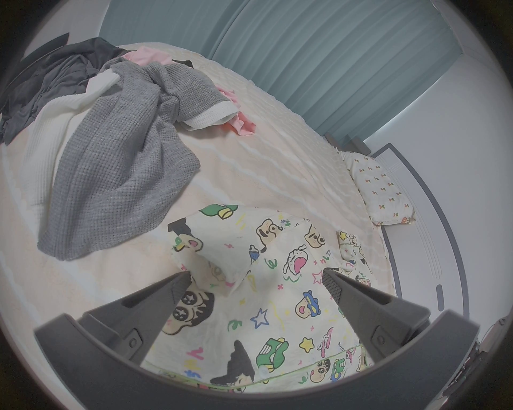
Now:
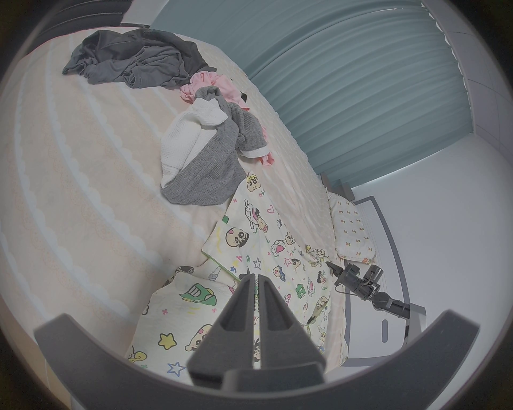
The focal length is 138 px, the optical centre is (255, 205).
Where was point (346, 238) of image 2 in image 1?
[377, 200]
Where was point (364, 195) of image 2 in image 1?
[379, 144]
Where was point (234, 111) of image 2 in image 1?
[151, 71]
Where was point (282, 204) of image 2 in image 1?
[286, 183]
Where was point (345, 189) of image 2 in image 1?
[358, 144]
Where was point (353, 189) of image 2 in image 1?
[365, 141]
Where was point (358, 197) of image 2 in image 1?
[374, 149]
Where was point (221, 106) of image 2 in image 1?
[117, 70]
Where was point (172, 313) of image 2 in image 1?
out of view
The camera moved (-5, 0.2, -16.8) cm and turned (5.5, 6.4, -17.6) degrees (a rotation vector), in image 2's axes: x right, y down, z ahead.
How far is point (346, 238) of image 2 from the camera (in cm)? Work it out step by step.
In image 1: (377, 200)
Lens distortion: too large to triangulate
Depth by eye ≈ 88.1 cm
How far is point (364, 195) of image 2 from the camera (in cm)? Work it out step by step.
In image 1: (379, 144)
Lens distortion: too large to triangulate
Depth by eye ≈ 132.3 cm
